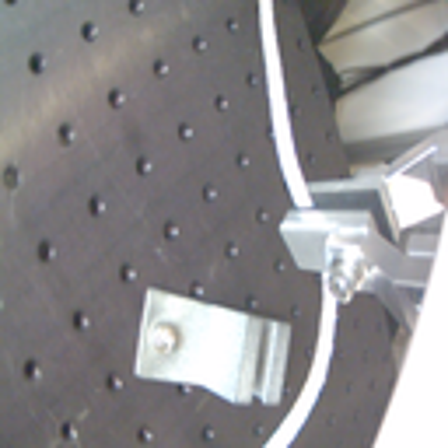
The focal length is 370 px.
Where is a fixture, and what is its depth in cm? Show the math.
Pixel: (215, 348)
Edge pixels: (142, 332), (285, 369)
Span in the image = sqrt((285 - 142)^2 + (369 - 332)^2) = 148 px
Actual span ≈ 6.5 cm
Depth = focal length * actual span / span in the image = 370 * 6.5 / 148 = 16.2 cm
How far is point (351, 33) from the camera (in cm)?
91.4
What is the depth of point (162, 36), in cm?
15.9
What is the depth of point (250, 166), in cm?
18.9
